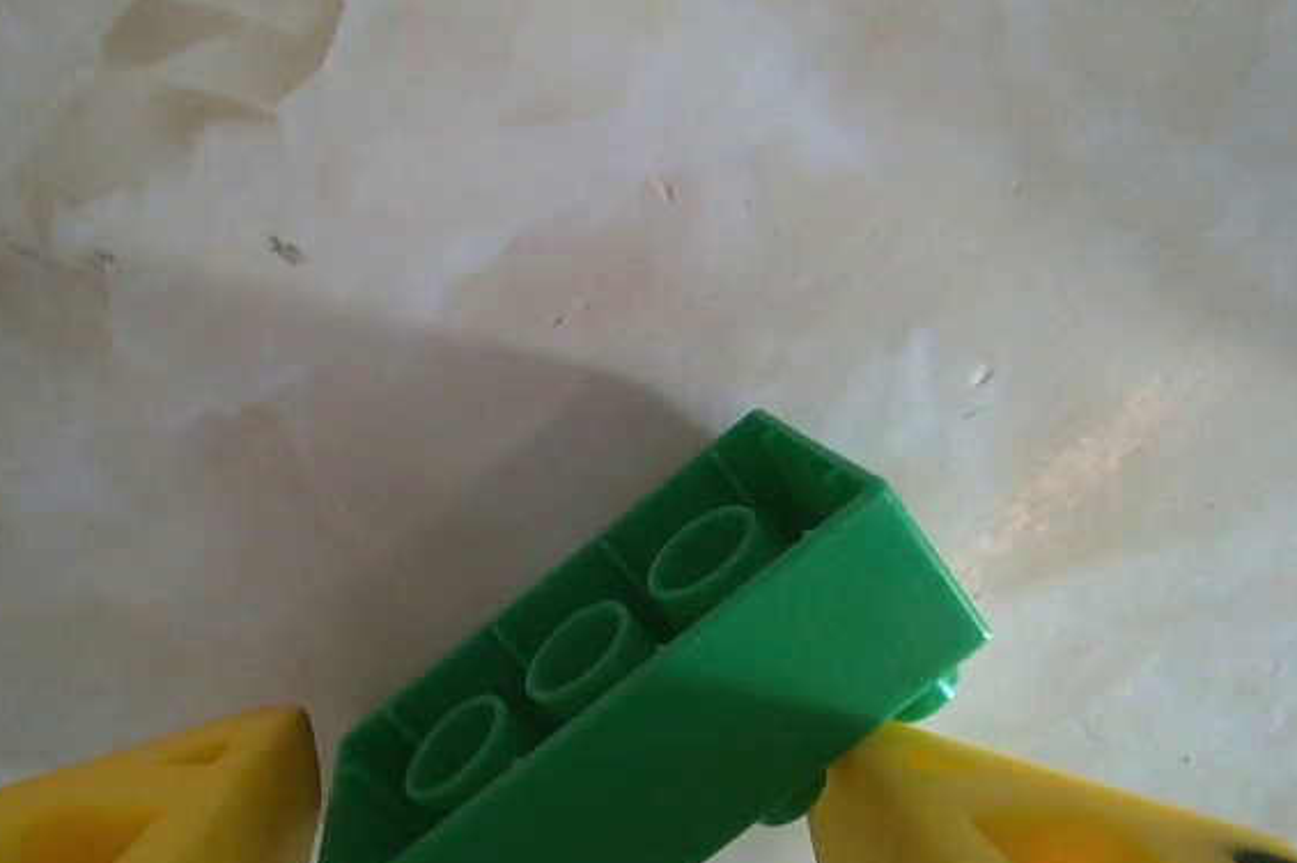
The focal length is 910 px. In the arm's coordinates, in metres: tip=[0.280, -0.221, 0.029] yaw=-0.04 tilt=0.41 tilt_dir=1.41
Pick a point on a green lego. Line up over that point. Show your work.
Green lego: pixel (641, 767)
Going straight down, the gripper lands at: (564, 757)
Error right in the picture ≈ 0.006 m
Error up in the picture ≈ 0.006 m
Picture right, in the arm's axes = (cos(yaw), sin(yaw)) = (cos(-0.04), sin(-0.04)) = (0.999, -0.040)
Picture up, in the arm's axes = (-sin(yaw), cos(yaw)) = (0.040, 0.999)
Move = error right · picture right + error up · picture up = 0.006 · (0.999, -0.040) + 0.006 · (0.040, 0.999) = (0.006, 0.006) m
New position = tip + move = (0.280, -0.221) + (0.006, 0.006) = (0.286, -0.215) m
Length of the move = √(0.006² + 0.006²) = 0.008 m
Lined up already (within 0.02 m)? 0.008 < 0.02, so yes
